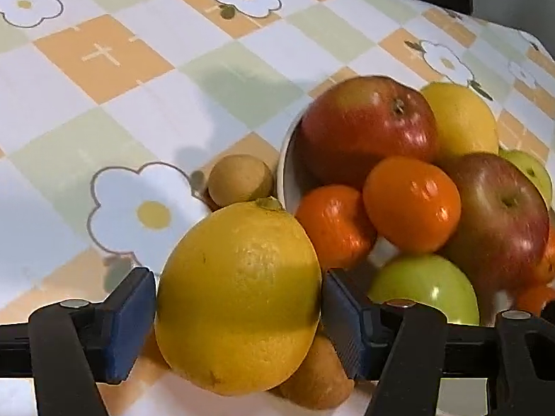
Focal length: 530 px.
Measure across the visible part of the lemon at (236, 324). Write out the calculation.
Actual size ≈ 5.6 cm
Opposite edges: (233, 394), (243, 202)
Size in pixels = √((243 - 233)² + (394 - 202)²) = 192 px
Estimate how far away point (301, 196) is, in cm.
22.7
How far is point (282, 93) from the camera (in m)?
0.299
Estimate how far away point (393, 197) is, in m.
0.194
